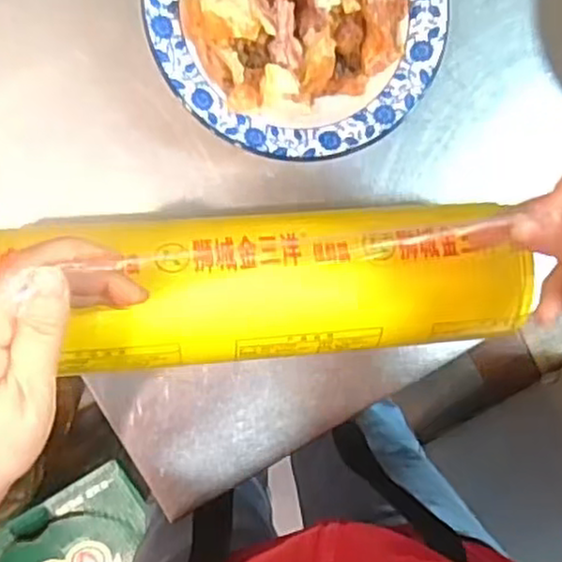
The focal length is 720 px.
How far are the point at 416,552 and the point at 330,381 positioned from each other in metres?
0.161

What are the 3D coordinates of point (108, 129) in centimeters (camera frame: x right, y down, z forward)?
(-10.8, -9.4, 45.8)

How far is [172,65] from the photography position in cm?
41.0

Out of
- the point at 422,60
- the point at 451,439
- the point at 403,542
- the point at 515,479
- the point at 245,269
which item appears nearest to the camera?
the point at 403,542

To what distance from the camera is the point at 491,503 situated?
1.021 meters

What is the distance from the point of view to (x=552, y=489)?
3.310 ft

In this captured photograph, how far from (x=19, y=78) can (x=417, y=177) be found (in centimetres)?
25.8

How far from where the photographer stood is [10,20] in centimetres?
44.3

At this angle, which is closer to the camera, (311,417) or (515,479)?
(311,417)

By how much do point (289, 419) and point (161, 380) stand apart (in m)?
0.088

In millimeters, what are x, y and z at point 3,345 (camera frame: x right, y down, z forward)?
(-115, 27, 301)

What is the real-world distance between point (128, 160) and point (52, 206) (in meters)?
0.055

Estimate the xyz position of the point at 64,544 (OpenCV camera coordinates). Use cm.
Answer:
(-28.6, 34.9, 95.0)

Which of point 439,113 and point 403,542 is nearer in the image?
point 403,542

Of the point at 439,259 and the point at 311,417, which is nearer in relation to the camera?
the point at 439,259

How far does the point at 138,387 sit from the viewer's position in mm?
462

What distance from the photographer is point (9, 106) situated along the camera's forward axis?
0.447 meters

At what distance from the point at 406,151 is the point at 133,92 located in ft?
0.587

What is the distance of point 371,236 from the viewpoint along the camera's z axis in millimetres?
403

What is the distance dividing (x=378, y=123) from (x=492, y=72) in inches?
4.28

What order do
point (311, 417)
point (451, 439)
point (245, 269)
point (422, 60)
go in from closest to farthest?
1. point (245, 269)
2. point (422, 60)
3. point (311, 417)
4. point (451, 439)

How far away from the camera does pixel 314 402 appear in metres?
0.478

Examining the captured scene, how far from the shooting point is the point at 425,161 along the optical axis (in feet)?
1.573
